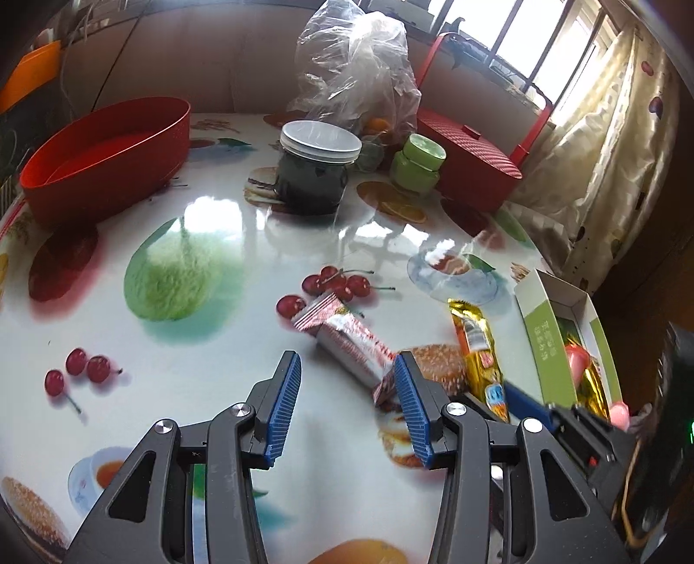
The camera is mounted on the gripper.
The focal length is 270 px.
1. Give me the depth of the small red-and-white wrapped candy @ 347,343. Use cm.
14.2
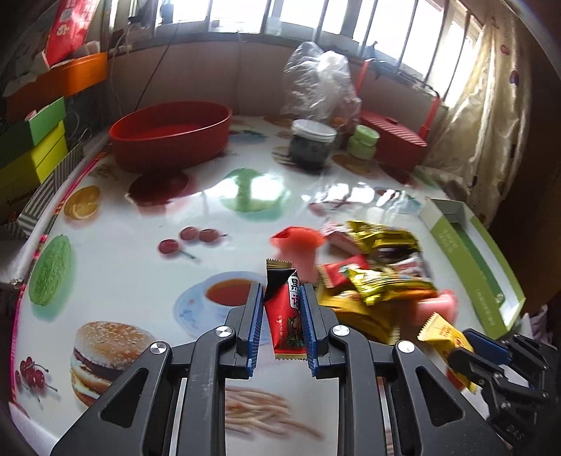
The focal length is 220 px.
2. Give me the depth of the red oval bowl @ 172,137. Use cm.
23.0
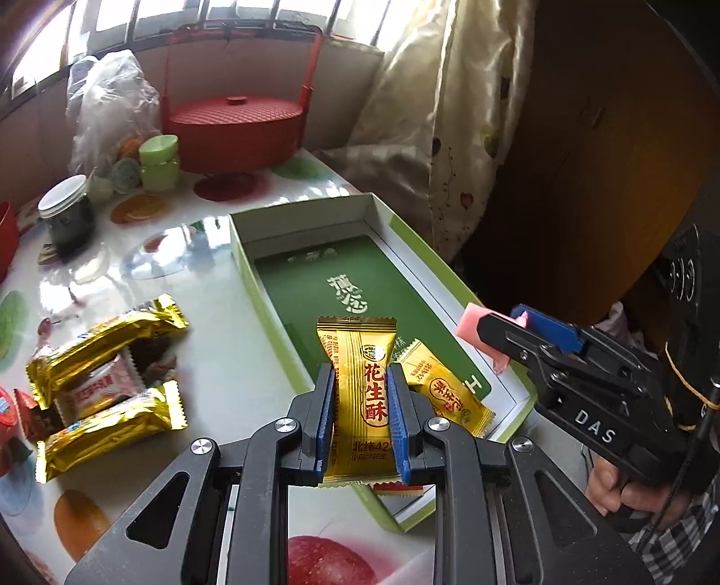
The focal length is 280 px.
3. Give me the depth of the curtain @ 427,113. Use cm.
53.3
